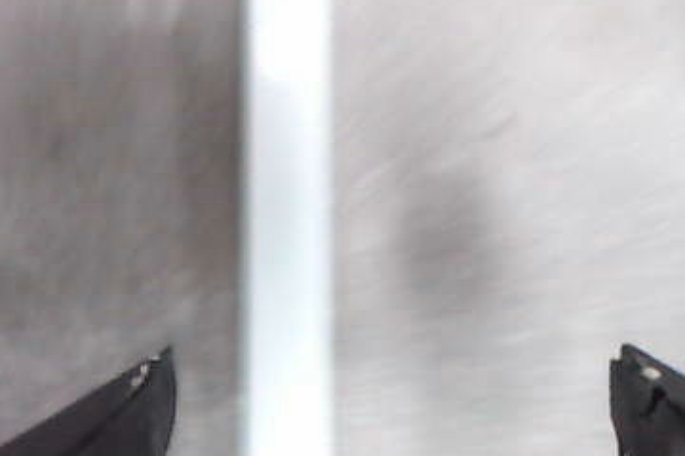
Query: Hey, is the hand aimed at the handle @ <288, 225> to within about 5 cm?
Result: yes
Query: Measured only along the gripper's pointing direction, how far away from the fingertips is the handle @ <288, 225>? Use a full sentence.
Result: For the fingertips to be even with the handle @ <288, 225>, the arm must advance 8.1 cm.
